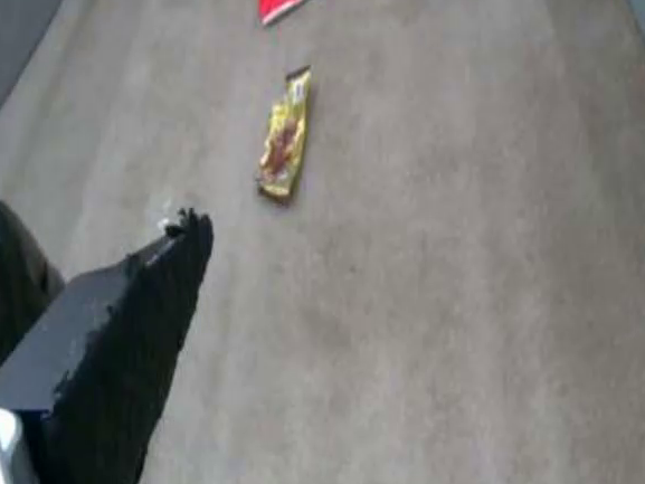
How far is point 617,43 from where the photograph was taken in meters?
0.705

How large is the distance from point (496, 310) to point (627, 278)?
0.463 feet

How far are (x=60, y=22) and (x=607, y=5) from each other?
1185mm

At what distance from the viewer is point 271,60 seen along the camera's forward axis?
0.977 meters

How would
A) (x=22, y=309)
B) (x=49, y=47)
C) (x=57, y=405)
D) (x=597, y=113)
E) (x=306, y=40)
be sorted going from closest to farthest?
(x=57, y=405), (x=22, y=309), (x=597, y=113), (x=306, y=40), (x=49, y=47)

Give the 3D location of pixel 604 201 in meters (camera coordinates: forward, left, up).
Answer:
(0.600, -0.330, 0.035)

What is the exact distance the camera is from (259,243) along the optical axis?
770mm

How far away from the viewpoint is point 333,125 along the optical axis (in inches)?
32.80

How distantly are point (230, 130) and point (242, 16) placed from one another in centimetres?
25.0

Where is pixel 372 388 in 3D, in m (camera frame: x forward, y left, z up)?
(0.602, -0.058, -0.122)

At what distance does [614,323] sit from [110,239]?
727 mm

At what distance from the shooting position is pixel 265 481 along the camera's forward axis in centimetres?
59.7

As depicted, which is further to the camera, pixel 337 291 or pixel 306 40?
pixel 306 40

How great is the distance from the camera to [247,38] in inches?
40.91

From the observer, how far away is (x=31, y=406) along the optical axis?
0.249 feet

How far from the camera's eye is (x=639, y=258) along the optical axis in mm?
550

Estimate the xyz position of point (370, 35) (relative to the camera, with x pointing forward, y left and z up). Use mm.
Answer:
(911, -84, 261)

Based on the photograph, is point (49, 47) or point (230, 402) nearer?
point (230, 402)

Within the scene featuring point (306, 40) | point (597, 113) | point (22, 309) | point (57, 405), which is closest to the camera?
point (57, 405)

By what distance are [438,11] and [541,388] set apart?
0.528 m

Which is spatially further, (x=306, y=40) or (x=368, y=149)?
(x=306, y=40)

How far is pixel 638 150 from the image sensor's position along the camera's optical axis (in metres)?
0.614

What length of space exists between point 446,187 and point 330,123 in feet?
0.728
